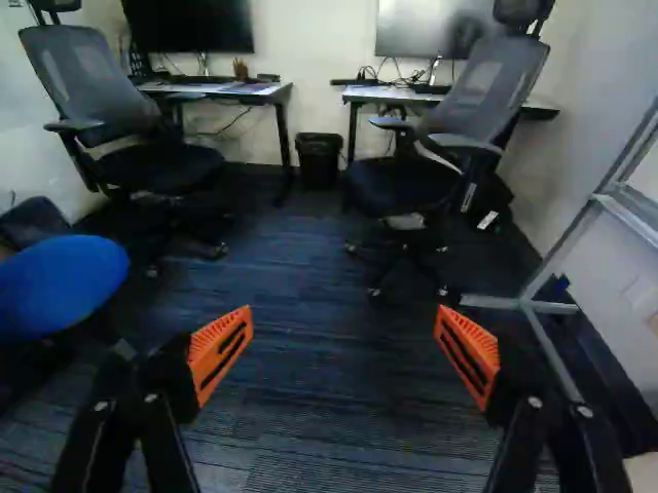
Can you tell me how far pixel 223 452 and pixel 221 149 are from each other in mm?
2337

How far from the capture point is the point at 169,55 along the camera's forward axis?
1.833m

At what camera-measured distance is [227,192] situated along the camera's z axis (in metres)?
2.009

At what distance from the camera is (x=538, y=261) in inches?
56.04

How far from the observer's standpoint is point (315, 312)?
3.866 feet

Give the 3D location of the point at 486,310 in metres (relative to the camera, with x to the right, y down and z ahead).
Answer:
(0.732, 0.273, 1.200)

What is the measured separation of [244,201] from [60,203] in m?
1.074

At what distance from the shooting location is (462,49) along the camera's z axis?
1.526m

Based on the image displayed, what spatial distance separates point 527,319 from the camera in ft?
3.546

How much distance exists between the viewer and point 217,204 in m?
1.834

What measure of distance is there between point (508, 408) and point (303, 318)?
1.095 meters

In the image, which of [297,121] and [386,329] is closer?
[386,329]

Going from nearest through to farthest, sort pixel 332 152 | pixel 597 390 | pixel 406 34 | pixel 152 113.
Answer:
pixel 597 390
pixel 152 113
pixel 406 34
pixel 332 152

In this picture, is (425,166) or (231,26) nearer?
(425,166)

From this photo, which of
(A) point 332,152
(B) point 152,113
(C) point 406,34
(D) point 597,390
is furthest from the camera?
(A) point 332,152

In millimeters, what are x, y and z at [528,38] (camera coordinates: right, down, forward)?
(627, -711, 779)

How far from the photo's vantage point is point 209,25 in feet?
5.126

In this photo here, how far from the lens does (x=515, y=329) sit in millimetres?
1125

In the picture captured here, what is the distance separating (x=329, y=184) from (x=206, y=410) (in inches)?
69.24

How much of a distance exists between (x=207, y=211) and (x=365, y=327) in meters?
1.339

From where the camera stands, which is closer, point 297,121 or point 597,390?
point 597,390

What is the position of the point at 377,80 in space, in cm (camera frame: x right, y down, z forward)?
(28.6, -124.7, 174.5)

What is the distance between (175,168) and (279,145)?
1.230 metres
